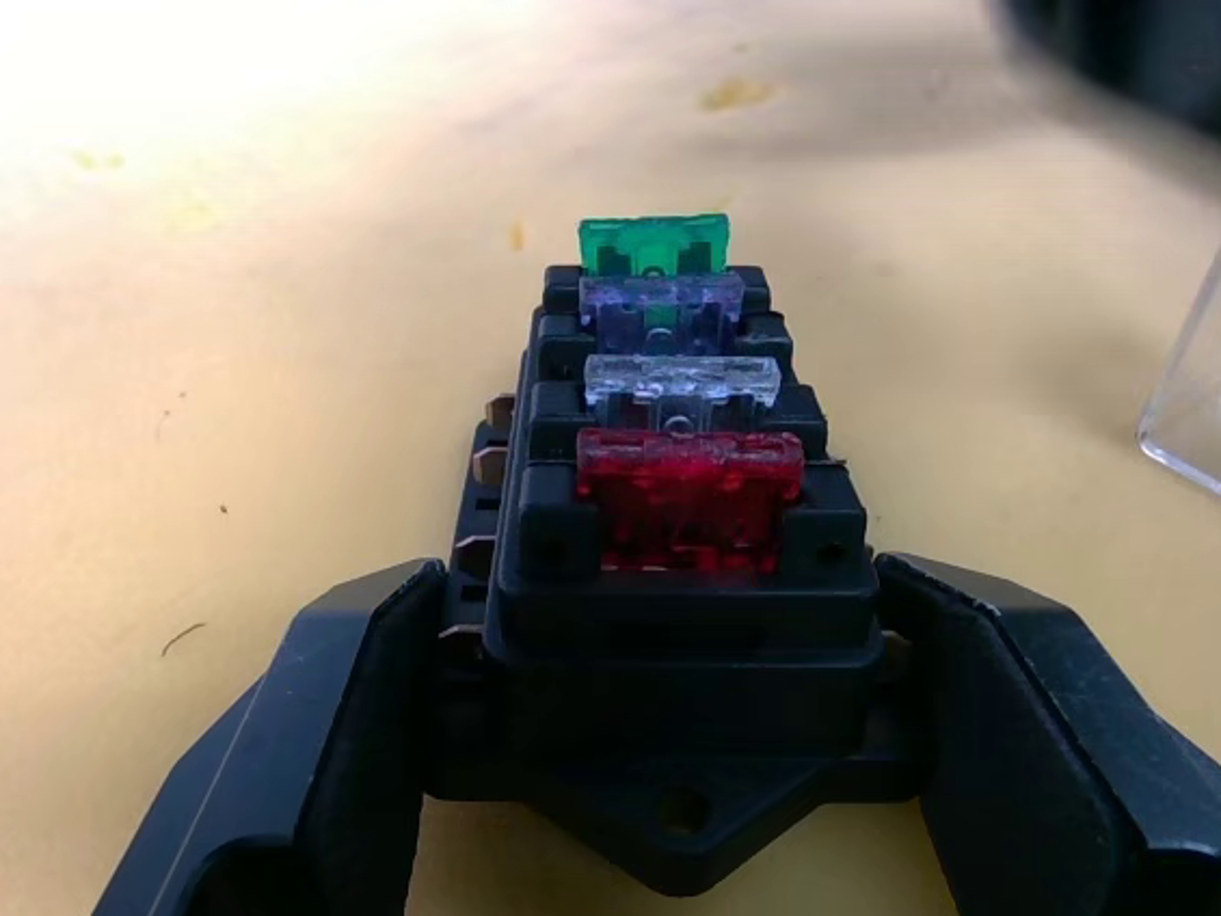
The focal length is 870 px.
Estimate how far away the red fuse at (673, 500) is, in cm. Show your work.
Real span ≈ 1.8 cm
Edges: (583, 498), (788, 503)
Apparent span = √((788 − 583)² + (503 − 498)²) = 205 px
Distance = focal length × real span / apparent span = 870 × 1.8 / 205 = 7.6 cm
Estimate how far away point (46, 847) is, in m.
0.090
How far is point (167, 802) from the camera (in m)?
0.059
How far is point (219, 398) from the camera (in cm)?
14.2
